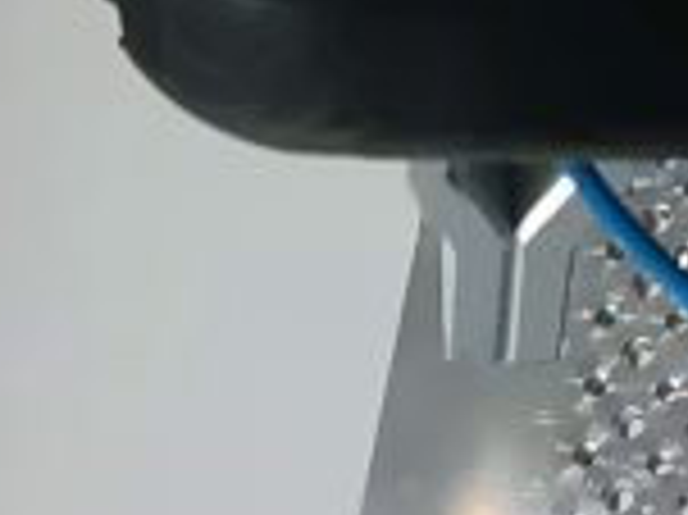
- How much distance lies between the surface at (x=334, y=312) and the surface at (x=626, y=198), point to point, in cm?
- About 90.9 cm
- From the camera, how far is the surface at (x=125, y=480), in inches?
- About 51.5 in
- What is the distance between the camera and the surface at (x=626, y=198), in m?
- About 0.396 m
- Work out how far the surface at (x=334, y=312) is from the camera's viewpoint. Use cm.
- About 129.8 cm
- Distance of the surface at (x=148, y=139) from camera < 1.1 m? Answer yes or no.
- No
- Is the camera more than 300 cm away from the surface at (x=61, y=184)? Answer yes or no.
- No
